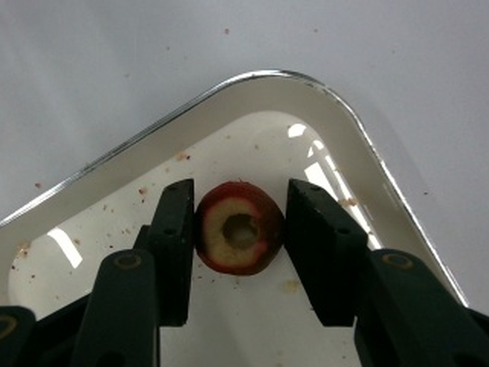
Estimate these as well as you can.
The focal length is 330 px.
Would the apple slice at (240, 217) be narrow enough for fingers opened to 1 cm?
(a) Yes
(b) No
(b)
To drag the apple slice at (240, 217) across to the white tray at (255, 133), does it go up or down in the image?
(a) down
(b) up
(b)
